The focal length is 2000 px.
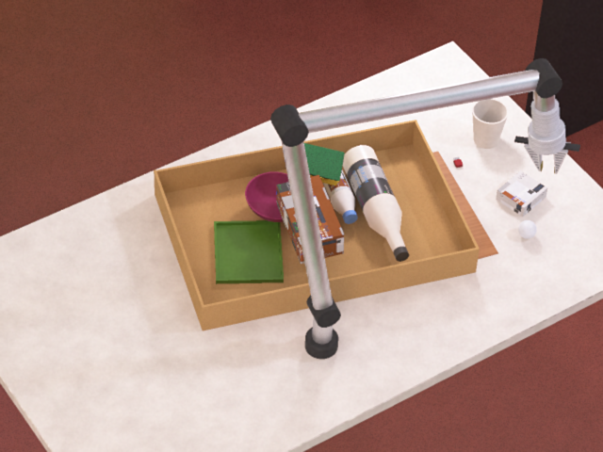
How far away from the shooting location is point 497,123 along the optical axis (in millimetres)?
4417

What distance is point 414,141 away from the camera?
4470 millimetres

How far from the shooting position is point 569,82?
5549 mm

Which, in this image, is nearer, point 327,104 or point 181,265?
point 181,265

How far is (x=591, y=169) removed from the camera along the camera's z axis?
18.539ft

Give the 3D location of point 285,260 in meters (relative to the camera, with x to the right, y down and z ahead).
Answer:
(-0.035, 0.073, 4.239)

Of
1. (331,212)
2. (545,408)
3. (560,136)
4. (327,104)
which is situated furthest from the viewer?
(545,408)

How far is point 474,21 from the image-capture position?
19.875 feet

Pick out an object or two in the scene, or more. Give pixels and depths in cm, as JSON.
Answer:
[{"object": "tray", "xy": [248, 252], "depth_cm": 424.6}, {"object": "ball", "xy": [527, 229], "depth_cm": 427.9}]

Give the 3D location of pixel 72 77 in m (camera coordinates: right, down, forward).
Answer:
(-0.670, -0.433, 5.835)

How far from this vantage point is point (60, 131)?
5.685m

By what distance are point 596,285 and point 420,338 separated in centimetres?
40.9

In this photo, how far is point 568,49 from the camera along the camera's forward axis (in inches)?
214.11

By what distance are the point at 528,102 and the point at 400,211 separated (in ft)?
4.915

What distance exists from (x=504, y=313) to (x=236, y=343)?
0.565m

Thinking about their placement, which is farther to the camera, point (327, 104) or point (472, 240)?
point (327, 104)

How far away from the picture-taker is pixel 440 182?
4337 millimetres

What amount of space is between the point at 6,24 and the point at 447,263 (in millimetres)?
2261
